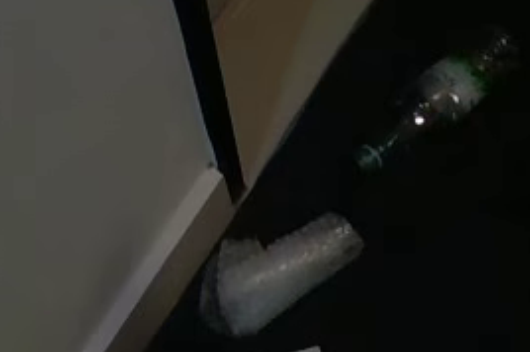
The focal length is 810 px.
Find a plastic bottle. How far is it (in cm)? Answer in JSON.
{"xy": [453, 84], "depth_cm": 75.0}
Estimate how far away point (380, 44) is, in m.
0.838
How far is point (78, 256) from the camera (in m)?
0.586
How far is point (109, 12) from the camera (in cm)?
47.7
